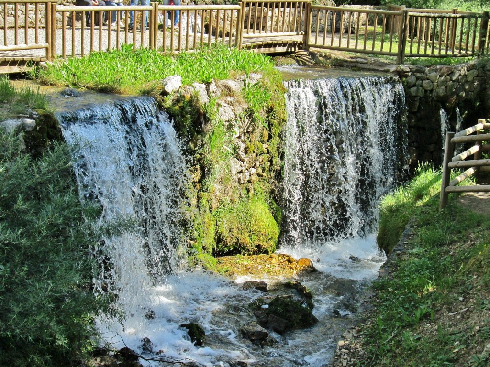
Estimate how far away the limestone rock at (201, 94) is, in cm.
954.7
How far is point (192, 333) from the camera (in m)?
7.355
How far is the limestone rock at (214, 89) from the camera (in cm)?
974.2
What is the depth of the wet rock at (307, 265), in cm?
978.9
